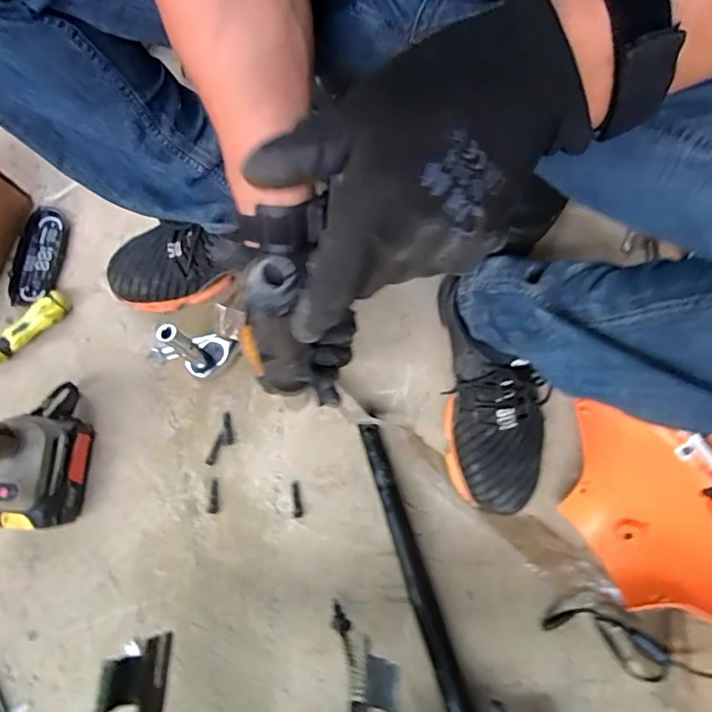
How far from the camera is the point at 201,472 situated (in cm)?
57.5

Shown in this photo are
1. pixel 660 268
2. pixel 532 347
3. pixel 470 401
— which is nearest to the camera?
pixel 660 268

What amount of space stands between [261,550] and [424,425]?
0.225 m

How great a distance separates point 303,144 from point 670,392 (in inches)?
11.22

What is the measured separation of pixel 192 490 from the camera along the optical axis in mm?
571

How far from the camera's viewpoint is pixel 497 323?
459 mm

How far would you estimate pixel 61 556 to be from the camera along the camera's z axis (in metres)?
0.561

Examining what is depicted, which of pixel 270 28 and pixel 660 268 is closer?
pixel 270 28

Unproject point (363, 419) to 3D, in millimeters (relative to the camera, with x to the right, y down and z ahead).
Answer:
(7, 69, 559)

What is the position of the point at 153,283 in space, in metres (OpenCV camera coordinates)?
(-0.225, -0.081, 0.569)

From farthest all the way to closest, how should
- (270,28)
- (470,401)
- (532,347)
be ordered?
(470,401)
(532,347)
(270,28)

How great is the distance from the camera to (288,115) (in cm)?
34.4

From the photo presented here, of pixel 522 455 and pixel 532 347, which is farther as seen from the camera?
pixel 522 455

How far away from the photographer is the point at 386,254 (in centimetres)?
21.3

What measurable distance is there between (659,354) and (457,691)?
355 millimetres

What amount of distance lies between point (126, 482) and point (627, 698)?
22.27 inches

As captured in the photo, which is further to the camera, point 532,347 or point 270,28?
point 532,347

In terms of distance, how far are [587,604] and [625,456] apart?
161 millimetres

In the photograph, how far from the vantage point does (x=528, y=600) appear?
21.62 inches

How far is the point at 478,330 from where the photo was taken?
0.480 m

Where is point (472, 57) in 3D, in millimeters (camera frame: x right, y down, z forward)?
(43, -110, 190)

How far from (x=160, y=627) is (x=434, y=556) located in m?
0.296

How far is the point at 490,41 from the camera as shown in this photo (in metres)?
0.189
